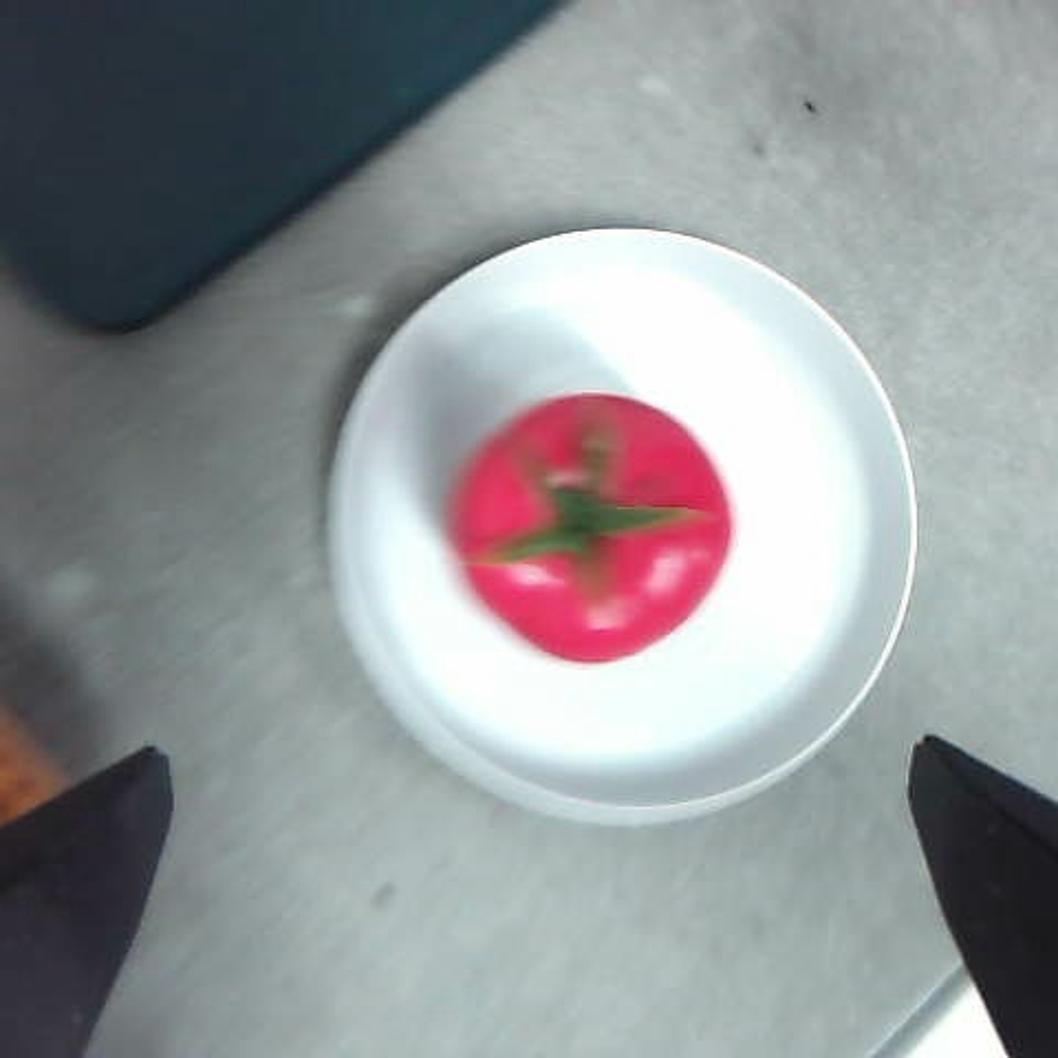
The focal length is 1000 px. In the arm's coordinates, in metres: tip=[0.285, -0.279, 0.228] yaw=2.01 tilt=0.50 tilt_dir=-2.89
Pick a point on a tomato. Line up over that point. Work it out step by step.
Tomato: at (589, 512)
Going straight down, the gripper lands at: (489, 708)
Error right in the picture ~ 0.026 m
Error up in the picture ~ 0.055 m
Picture right, in the arm's axes = (cos(yaw), sin(yaw)) = (cos(2.01), sin(2.01)) = (-0.425, 0.905)
Picture up, in the arm's axes = (-sin(yaw), cos(yaw)) = (-0.905, -0.425)
Move = error right * picture right + error up * picture up = 0.026 * (-0.425, 0.905) + 0.055 * (-0.905, -0.425) = (-0.061, 0.000) m
Goal = tip + move = (0.285, -0.279) + (-0.061, 0.000) = (0.224, -0.279) m
Distance to move = sqrt((-0.061)**2 + 0.000**2) = 0.061 m
Already lined up (within 0.02 m)? 0.061 >= 0.02, so no
